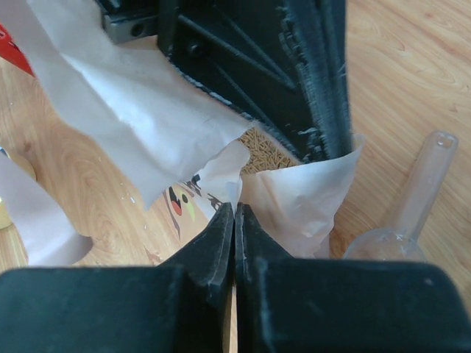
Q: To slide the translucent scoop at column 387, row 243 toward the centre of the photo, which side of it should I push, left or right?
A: right
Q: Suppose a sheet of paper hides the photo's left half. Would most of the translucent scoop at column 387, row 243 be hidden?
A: no
